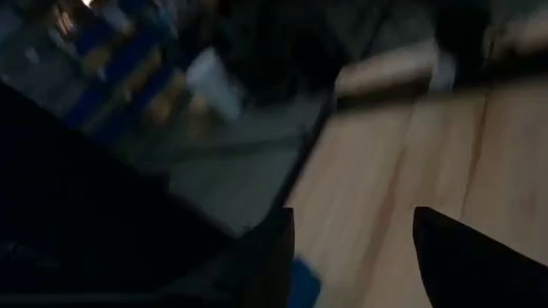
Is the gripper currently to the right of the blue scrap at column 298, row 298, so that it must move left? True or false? true
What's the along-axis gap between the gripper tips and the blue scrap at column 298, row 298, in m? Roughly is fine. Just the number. 0.32
